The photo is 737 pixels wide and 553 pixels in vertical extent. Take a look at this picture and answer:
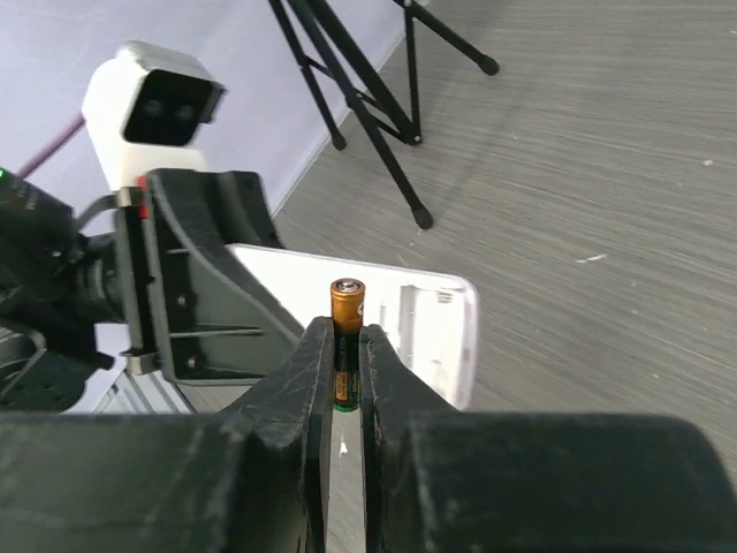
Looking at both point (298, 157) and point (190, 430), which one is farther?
point (298, 157)

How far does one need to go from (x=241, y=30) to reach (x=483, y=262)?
455 mm

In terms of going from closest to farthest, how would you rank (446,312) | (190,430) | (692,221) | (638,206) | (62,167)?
(190,430) → (446,312) → (692,221) → (638,206) → (62,167)

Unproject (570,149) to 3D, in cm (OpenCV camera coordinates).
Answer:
(20.4, -12.9, 50.7)

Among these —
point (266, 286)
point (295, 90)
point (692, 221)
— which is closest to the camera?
point (266, 286)

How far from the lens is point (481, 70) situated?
62.5 cm

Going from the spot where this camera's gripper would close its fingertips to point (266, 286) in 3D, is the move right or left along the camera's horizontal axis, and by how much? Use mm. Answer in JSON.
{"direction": "left", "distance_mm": 39}

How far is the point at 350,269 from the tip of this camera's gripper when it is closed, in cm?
5.0

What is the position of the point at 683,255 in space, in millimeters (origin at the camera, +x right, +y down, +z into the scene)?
(254, -17, 405)

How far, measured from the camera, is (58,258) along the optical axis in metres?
0.269

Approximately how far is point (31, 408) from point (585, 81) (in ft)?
1.893

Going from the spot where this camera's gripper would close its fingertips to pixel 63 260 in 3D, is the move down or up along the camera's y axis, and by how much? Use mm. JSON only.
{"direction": "up", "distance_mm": 26}

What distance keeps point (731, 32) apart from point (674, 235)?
0.720 feet

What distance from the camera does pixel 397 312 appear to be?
0.184 metres

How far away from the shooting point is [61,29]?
0.543 metres

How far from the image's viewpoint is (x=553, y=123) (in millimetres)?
531

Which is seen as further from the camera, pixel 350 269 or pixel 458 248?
pixel 458 248

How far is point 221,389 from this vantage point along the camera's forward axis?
622 mm

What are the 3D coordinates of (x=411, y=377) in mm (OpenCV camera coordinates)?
(9, 20, 100)

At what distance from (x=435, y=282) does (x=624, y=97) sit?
0.437 m

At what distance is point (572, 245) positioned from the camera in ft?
1.503

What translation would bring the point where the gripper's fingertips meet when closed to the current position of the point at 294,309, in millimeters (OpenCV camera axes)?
(-26, -3, 64)

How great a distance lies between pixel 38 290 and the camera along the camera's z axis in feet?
0.883

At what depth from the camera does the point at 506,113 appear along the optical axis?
0.572 m

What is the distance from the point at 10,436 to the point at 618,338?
1.425 ft

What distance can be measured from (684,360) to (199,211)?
14.01 inches

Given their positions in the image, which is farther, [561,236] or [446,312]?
[561,236]
